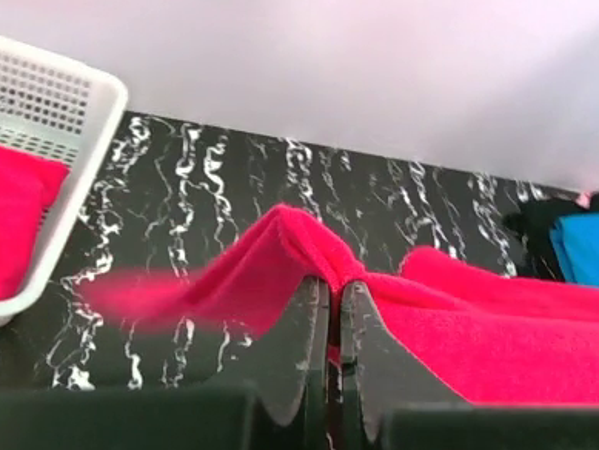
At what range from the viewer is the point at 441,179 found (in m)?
1.01

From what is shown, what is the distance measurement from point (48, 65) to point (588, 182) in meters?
0.94

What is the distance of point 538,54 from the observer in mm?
848

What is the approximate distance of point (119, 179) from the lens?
0.79 meters

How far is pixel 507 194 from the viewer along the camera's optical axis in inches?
41.12

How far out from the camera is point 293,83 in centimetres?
85.6

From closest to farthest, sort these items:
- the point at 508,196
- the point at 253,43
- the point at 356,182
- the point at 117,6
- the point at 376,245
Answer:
the point at 117,6
the point at 253,43
the point at 376,245
the point at 356,182
the point at 508,196

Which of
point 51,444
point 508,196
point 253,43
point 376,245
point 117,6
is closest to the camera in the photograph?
point 51,444

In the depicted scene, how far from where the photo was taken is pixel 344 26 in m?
0.78

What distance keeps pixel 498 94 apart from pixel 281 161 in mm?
352

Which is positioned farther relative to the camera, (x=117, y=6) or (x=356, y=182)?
(x=356, y=182)

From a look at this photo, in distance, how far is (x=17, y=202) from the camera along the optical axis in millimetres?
662

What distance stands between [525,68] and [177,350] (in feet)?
2.07

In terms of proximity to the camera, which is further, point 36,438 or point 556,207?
point 556,207

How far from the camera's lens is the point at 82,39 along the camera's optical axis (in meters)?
0.77

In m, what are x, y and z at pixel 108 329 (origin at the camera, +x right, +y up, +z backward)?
(-0.206, -0.112, -0.670)

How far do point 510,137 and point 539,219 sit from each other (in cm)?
14.6

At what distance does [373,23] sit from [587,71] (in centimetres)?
35.8

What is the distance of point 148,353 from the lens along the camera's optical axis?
0.67 m

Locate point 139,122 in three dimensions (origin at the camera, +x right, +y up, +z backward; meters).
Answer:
(-0.225, 0.145, -0.863)

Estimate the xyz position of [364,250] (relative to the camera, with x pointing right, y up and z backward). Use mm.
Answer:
(93, -36, -857)

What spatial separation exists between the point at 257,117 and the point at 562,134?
0.52m

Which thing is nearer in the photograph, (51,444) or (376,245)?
(51,444)
